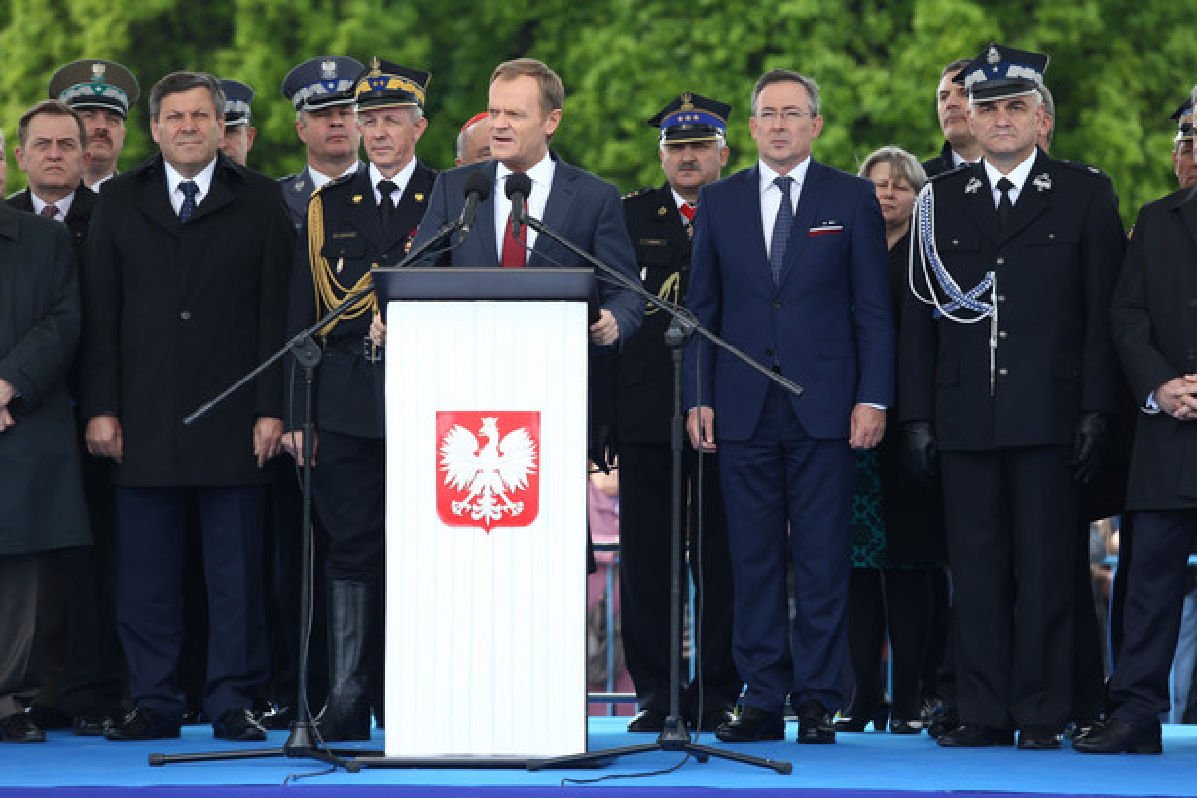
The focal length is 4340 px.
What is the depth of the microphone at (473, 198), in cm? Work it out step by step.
Edge pixels: (480, 170), (465, 235)
True size parallel to the image plane ≈ 20.1 cm
Size in the image = √((480 − 465)² + (235 − 170)²) = 67 px
Depth = focal length × true size ÷ size in the image = 4340 × 20.1 ÷ 67 = 1302.0 cm
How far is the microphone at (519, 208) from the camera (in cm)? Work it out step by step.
Edge pixels: (518, 173), (518, 242)
True size parallel to the image plane ≈ 21.1 cm
Size in the image = 242 − 173 = 69 px
Depth = focal length × true size ÷ size in the image = 4340 × 21.1 ÷ 69 = 1327.2 cm
